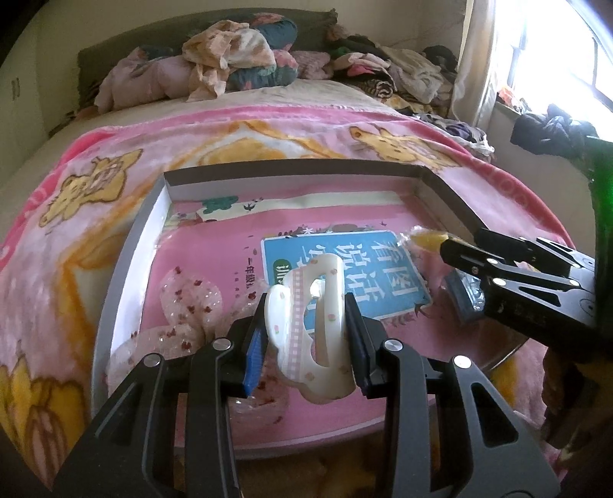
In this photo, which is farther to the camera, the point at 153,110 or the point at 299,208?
the point at 153,110

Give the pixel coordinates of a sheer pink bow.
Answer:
(188,306)

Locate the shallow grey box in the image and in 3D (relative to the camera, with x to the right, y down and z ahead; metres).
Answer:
[290, 168], at (-0.015, -0.076, 0.233)

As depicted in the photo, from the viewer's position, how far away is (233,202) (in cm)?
22.6

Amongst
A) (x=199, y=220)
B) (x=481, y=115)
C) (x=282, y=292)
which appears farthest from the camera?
(x=481, y=115)

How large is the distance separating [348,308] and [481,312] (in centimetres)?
11.1

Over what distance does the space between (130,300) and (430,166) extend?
1.416 feet

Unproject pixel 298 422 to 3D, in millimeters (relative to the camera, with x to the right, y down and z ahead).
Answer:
(-4, 95, 99)

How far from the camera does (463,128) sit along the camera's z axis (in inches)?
41.66

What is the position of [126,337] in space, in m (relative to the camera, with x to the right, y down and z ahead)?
(-0.111, 0.058, 0.106)

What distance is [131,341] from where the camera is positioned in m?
0.095

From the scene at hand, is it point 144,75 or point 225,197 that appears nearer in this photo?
point 225,197

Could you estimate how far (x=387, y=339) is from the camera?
0.081 meters

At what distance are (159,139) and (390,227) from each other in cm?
41.3

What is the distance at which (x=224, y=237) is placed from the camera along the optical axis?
0.192 meters

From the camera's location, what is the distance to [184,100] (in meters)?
0.727

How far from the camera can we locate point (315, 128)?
417 millimetres

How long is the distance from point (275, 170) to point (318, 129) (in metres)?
0.241

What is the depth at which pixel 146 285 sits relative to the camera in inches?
5.81
